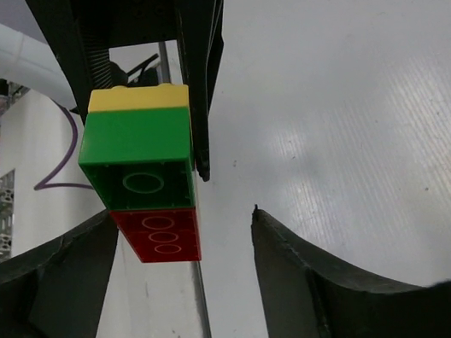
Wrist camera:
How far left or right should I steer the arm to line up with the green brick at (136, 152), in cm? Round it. 1 to the left
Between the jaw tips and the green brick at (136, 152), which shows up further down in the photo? the jaw tips
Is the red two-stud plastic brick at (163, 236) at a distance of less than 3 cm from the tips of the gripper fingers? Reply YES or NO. YES
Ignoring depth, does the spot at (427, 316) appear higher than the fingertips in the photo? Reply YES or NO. NO
